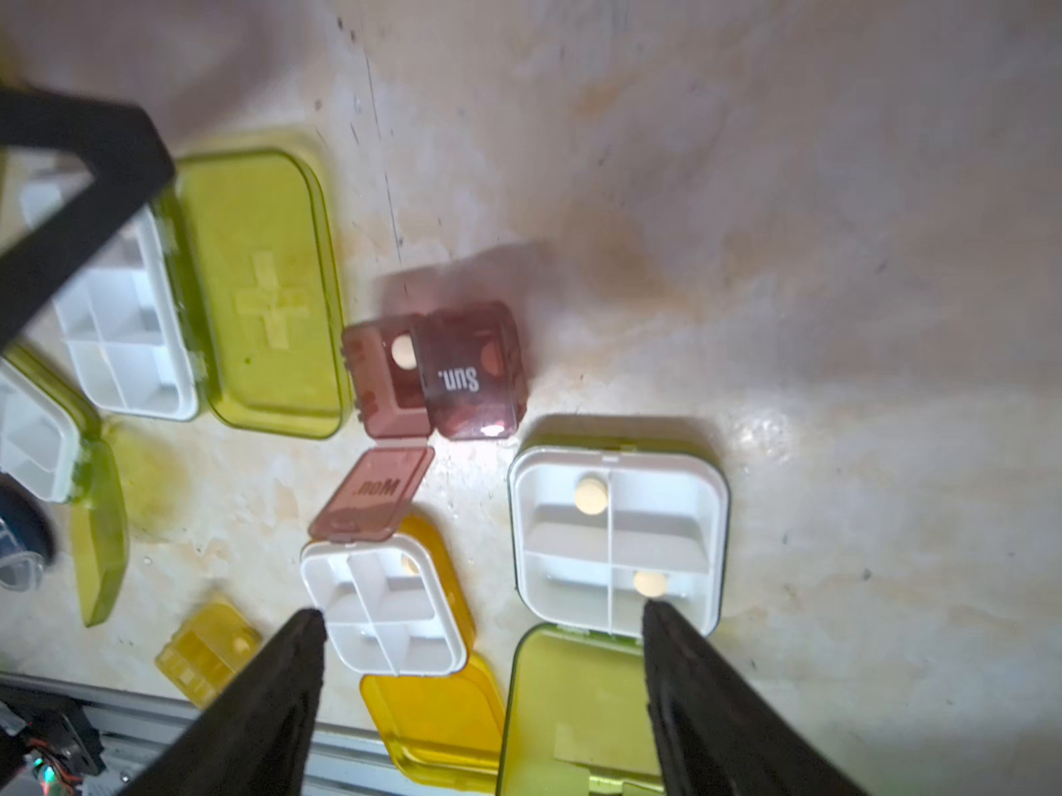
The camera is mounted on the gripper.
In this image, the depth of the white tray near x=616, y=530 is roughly 15.0 centimeters.
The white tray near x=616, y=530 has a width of 6.8 centimeters.
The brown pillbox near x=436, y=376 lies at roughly 14.1 centimeters from the camera.
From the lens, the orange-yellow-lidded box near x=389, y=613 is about 19.1 centimeters away.
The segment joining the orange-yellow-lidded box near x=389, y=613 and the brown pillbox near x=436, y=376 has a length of 10.8 centimeters.
